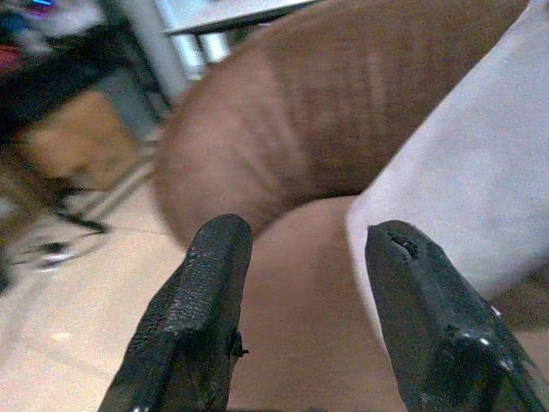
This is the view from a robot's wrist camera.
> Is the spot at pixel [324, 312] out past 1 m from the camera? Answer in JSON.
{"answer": false}
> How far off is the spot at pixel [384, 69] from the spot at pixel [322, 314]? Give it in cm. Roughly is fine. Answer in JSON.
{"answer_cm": 44}
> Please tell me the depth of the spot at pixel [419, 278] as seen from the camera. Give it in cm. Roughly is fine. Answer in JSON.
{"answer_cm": 7}
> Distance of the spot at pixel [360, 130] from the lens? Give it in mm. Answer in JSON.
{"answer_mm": 679}
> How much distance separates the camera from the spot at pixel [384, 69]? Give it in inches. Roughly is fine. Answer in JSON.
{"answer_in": 25}
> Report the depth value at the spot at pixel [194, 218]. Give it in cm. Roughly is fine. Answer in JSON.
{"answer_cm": 66}
